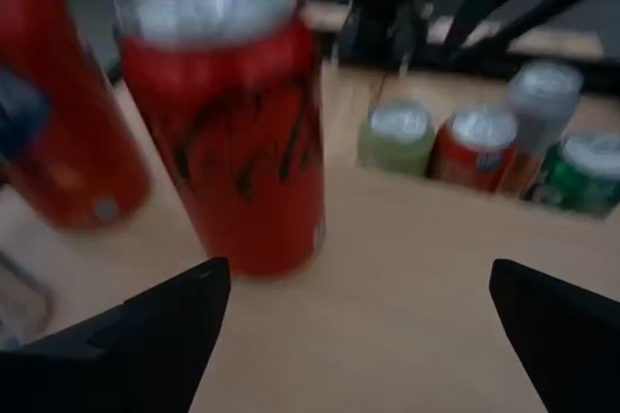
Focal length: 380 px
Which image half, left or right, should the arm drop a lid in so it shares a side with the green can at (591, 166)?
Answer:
right
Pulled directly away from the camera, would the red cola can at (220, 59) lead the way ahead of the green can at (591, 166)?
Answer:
no
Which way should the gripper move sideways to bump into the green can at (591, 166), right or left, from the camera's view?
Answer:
right
